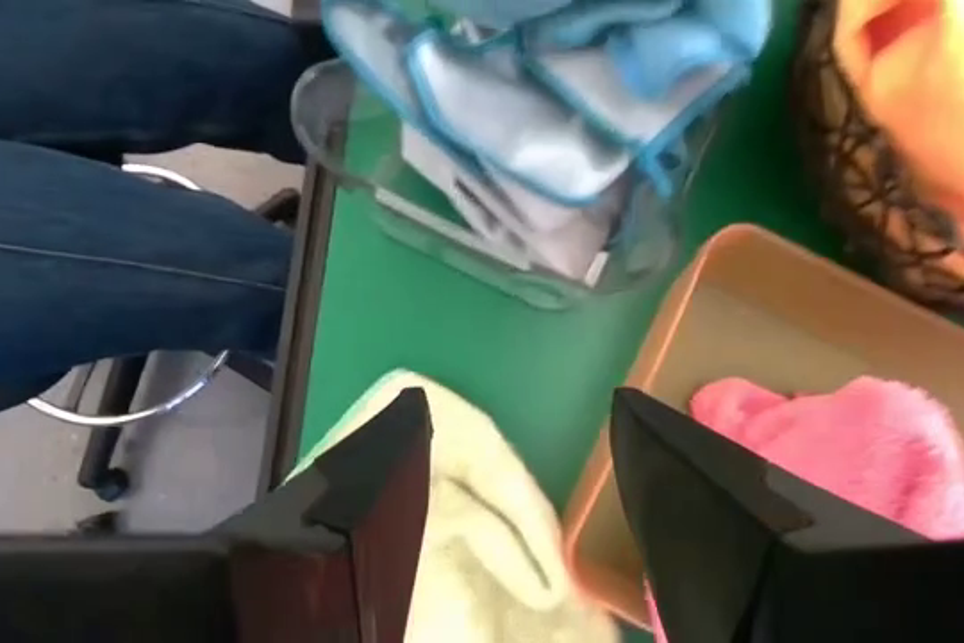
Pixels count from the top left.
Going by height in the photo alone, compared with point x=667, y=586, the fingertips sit higher.
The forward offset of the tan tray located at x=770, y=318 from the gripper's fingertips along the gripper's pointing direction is 8.4 inches.
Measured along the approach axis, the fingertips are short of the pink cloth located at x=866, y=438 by 3.9 inches.
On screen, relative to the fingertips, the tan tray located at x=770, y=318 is higher.
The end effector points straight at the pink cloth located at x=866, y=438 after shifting 5.7 inches to the right and 2.6 inches down.
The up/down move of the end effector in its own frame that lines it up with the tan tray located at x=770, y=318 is 2.3 inches down.
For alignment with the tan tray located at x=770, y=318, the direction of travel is right.
